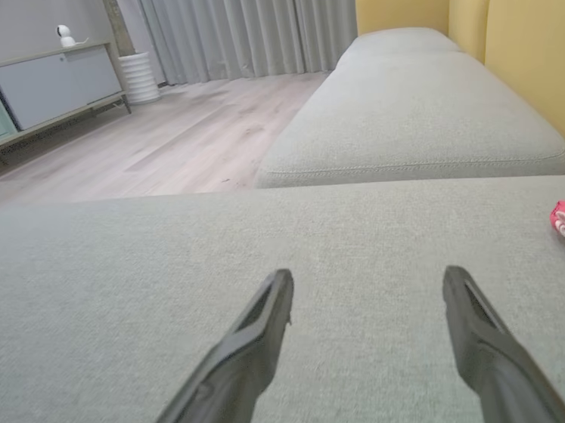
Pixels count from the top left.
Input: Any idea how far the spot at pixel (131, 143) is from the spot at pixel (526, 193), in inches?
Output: 90.4 inches
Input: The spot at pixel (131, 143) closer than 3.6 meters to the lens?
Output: Yep
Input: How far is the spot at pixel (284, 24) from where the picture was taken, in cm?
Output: 362.0 centimeters
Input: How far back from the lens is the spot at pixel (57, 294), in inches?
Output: 13.5 inches
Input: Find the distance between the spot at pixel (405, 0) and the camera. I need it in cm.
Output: 243.7 centimeters
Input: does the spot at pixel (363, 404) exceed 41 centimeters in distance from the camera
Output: Nope
